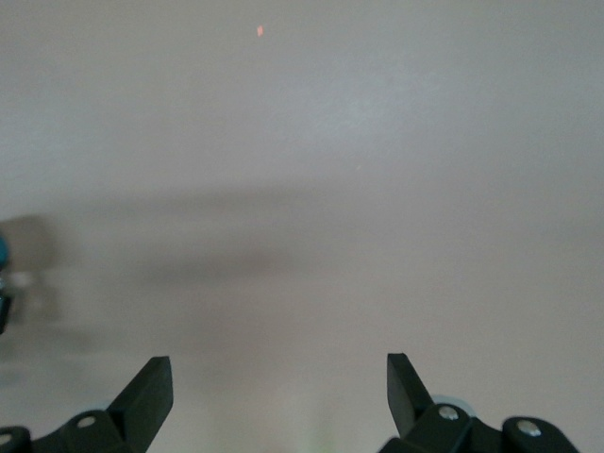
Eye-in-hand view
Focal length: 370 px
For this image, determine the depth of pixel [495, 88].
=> 20.0 inches
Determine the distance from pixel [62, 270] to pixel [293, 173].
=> 15.2 inches
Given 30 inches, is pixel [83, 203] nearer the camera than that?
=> Yes
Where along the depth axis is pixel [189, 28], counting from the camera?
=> 19.1 inches
